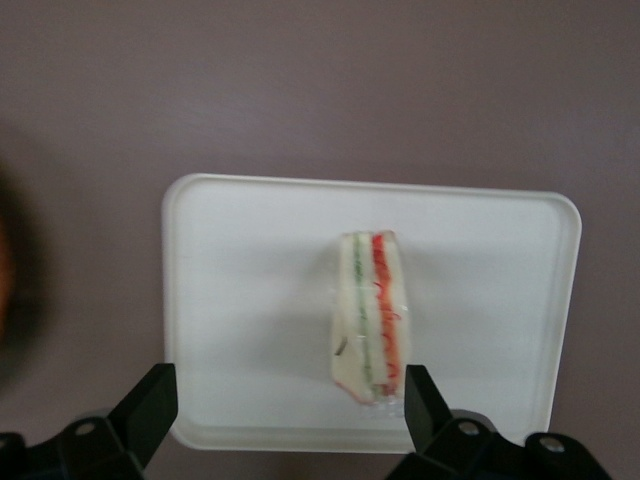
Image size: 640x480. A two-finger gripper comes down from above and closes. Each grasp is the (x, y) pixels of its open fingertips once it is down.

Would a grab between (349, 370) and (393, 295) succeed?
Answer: No

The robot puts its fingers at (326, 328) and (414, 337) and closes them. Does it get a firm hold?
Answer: Yes

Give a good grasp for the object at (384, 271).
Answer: [[326, 313], [414, 318]]

